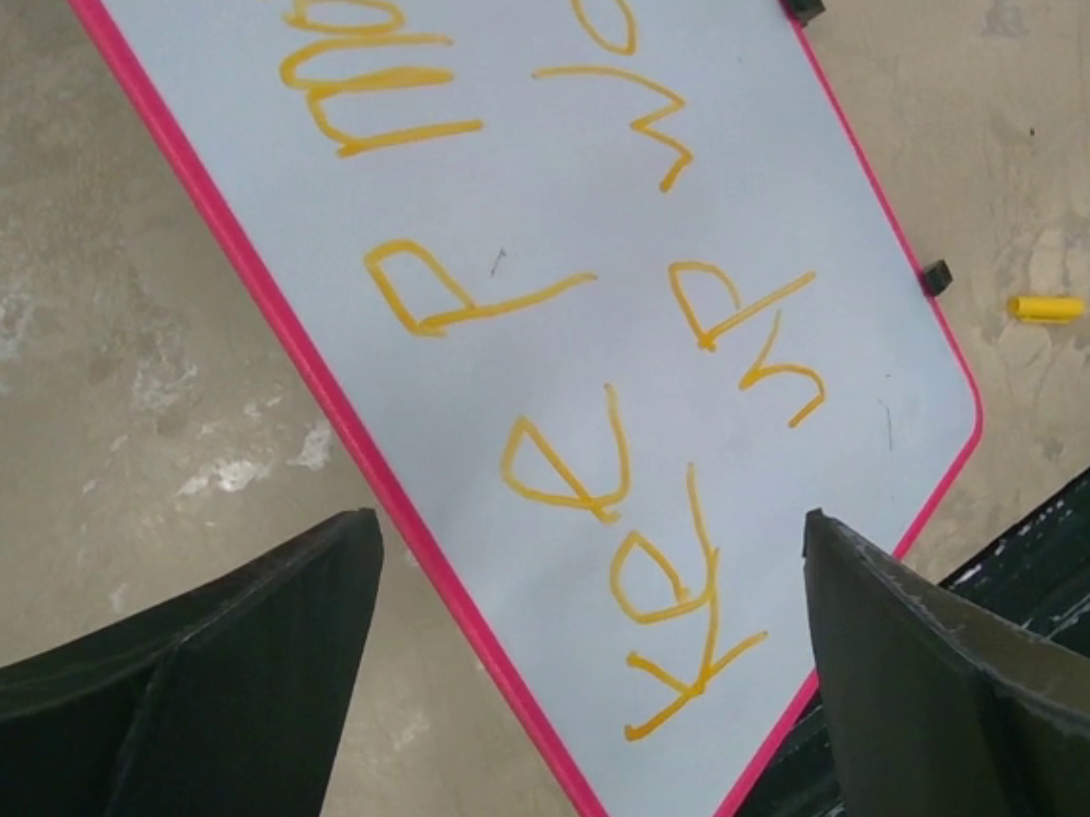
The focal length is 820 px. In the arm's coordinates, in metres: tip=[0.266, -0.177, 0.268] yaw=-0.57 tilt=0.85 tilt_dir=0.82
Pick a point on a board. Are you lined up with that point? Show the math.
Board: at (507, 144)
Going straight down, the gripper lands at: (537, 476)
Error right in the picture ≈ -0.007 m
Error up in the picture ≈ 0.102 m
Picture right, in the arm's axes = (cos(yaw), sin(yaw)) = (cos(-0.57), sin(-0.57)) = (0.842, -0.540)
Picture up, in the arm's axes = (-sin(yaw), cos(yaw)) = (0.540, 0.842)
Move = error right · picture right + error up · picture up = -0.007 · (0.842, -0.540) + 0.102 · (0.540, 0.842) = (0.049, 0.090) m
Goal = tip + move = (0.266, -0.177) + (0.049, 0.090) = (0.315, -0.087) m
Length of the move = √(0.049² + 0.090²) = 0.102 m
Lined up (within 0.02 m)? 0.102 ≥ 0.02, so no
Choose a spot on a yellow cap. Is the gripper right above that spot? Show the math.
Yellow cap: at (1043, 310)
Going straight down, the gripper lands at: (537, 476)
Error right in the picture ≈ 0.297 m
Error up in the picture ≈ 0.069 m
Picture right, in the arm's axes = (cos(yaw), sin(yaw)) = (cos(-0.57), sin(-0.57)) = (0.842, -0.540)
Picture up, in the arm's axes = (-sin(yaw), cos(yaw)) = (0.540, 0.842)
Move = error right · picture right + error up · picture up = 0.297 · (0.842, -0.540) + 0.069 · (0.540, 0.842) = (0.287, -0.102) m
Goal = tip + move = (0.266, -0.177) + (0.287, -0.102) = (0.553, -0.279) m
Length of the move = √(0.287² + (-0.102)²) = 0.305 m
Lined up (within 0.02 m)? 0.305 ≥ 0.02, so no
